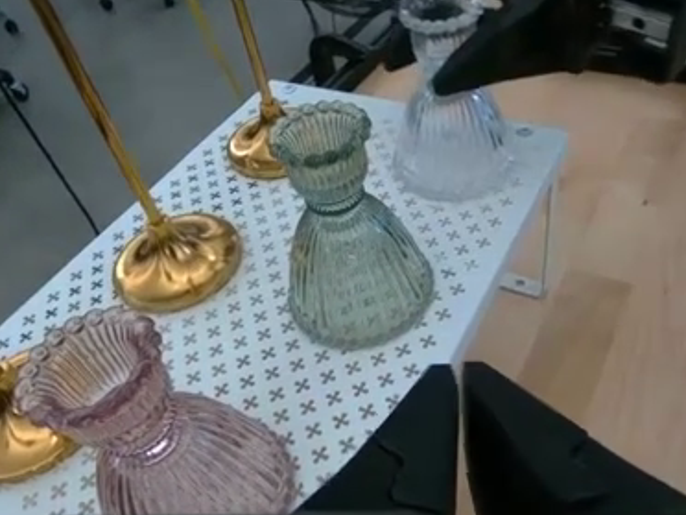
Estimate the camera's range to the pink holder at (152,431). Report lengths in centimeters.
17.2
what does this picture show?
a white perforated table with pink, green and clear ribbed glass holders next to some gold stands, with black gripper fingers in view.
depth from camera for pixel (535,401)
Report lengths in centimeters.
8.4
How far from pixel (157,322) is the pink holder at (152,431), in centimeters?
12.8
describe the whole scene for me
three ribbed glass holders, one pink, one green and one clear, stand on a white metal surface punched with little x-shaped holes. shiny gold stands with round bases and thin stems are lined up beside them. black gripper fingers reach in from the right, with a light wood floor and a grey floor around the table.
